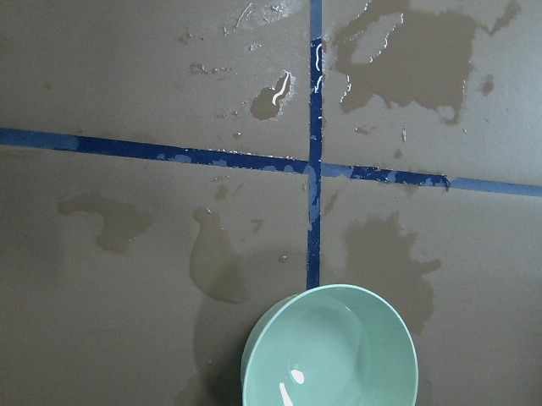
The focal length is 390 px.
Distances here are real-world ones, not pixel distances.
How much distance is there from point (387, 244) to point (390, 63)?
5.85 inches

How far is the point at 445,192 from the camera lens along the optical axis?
1.094 ft

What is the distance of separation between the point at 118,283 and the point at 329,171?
0.546ft

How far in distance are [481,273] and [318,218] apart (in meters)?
0.162

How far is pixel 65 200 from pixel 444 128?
0.974 ft

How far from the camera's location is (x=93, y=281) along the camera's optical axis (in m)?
0.237

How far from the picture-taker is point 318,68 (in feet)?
0.985

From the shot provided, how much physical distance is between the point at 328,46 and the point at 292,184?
11.3 cm

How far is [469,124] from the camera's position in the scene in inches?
13.73

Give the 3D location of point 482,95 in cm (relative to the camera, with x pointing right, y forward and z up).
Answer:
(19.1, 35.7, 10.0)

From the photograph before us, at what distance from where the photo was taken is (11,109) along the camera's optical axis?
22.9cm

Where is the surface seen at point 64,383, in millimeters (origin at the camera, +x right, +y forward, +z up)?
(-120, 228, -104)

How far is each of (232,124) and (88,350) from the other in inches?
6.65

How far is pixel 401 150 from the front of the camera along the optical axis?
32.2 centimetres

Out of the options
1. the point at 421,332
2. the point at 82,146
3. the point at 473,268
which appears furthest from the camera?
the point at 473,268

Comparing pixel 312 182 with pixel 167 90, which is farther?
pixel 312 182

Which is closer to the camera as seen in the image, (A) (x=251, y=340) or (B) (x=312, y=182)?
(A) (x=251, y=340)

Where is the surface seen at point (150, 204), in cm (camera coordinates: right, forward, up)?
(-7.7, 25.1, 0.1)

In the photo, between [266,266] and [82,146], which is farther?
[266,266]

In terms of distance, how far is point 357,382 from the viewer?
0.925 feet

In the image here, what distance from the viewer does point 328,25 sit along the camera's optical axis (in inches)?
12.06

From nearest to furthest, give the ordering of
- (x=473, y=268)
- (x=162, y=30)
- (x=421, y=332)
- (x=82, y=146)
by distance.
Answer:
(x=82, y=146) → (x=162, y=30) → (x=421, y=332) → (x=473, y=268)

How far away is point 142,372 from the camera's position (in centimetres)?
24.3
